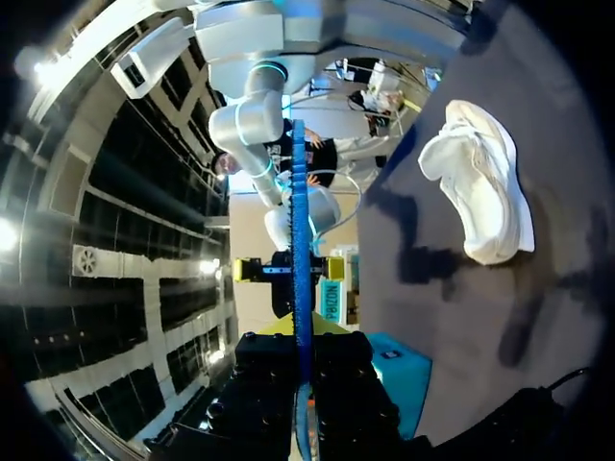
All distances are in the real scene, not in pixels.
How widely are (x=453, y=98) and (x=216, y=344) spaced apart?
831.8 centimetres

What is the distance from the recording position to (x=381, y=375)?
351mm

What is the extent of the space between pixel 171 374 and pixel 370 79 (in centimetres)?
790.9

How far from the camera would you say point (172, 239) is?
4.749 metres

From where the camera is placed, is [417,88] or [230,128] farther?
[417,88]

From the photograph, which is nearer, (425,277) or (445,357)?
(445,357)

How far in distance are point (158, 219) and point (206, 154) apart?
2599mm

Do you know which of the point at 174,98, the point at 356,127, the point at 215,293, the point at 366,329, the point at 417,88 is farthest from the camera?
the point at 215,293

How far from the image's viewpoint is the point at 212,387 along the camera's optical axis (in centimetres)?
570.2

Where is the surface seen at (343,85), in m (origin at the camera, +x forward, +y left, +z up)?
(2.230, -0.524, 2.074)

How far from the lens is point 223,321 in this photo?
6682 millimetres

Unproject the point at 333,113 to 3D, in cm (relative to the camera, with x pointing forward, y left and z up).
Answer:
(249.3, -39.8, 172.1)

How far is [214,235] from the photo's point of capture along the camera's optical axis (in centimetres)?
651.5

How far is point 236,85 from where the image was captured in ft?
1.735

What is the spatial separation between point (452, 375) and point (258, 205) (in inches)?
90.33

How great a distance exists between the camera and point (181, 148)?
4368 mm

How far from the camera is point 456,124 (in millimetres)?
214
